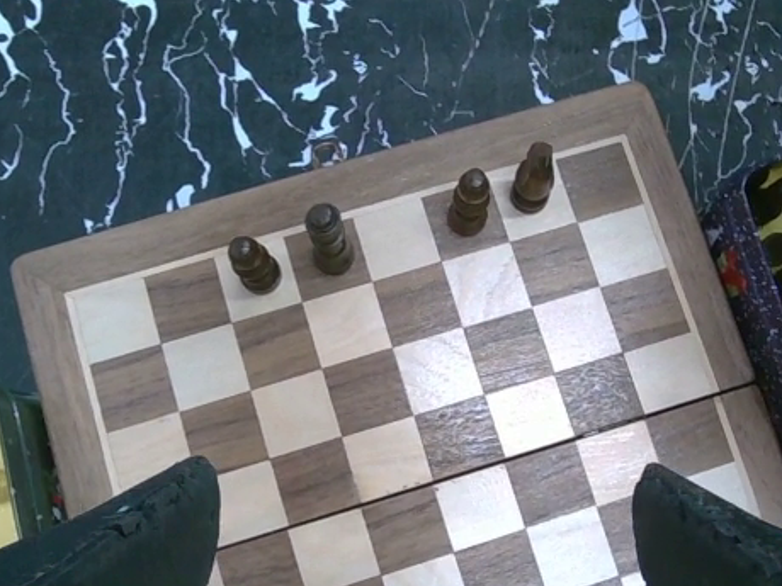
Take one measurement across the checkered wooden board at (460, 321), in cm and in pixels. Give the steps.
True size: about 24.9 cm
Edge pixels: (103, 433), (669, 256)
Apparent size = sqrt((669 - 103)^2 + (433 - 256)^2) = 593 px
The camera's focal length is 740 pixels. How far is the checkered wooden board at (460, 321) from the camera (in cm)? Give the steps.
Depth = focal length * true size / apparent size = 740 * 24.9 / 593 = 31.1 cm
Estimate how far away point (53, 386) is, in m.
0.30
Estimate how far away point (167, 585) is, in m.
0.12
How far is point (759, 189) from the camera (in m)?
0.32
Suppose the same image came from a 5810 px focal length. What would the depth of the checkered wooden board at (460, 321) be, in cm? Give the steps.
Depth = focal length * true size / apparent size = 5810 * 24.9 / 593 = 244.0 cm
